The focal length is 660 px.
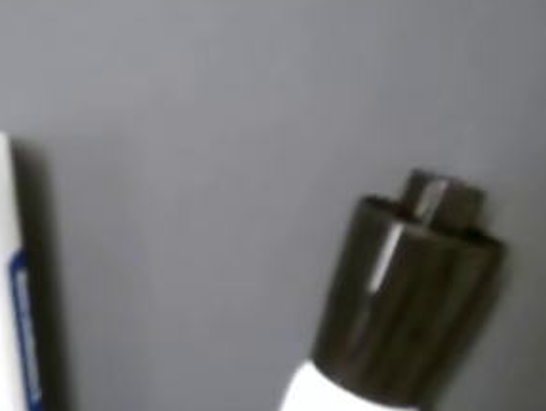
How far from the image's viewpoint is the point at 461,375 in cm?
9.8

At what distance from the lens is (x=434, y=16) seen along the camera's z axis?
3.62 inches

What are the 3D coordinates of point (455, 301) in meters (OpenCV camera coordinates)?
(0.022, 0.012, 0.082)

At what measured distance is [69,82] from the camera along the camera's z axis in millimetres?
103

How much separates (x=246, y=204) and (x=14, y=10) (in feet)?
0.155

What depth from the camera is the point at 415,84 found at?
94 millimetres

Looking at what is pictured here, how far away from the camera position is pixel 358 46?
0.094m

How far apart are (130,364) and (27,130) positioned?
1.66 inches

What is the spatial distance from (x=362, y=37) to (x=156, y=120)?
3.2 centimetres

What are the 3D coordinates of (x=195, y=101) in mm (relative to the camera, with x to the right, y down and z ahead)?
(-12, -15, 99)

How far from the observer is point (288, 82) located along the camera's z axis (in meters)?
0.097

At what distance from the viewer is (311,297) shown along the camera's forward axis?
0.100 m

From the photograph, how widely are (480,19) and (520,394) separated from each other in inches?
2.02

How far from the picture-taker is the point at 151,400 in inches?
4.26

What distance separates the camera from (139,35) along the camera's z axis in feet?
0.327

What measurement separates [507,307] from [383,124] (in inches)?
1.20

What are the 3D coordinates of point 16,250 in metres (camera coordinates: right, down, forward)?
(-0.040, 0.007, 0.100)
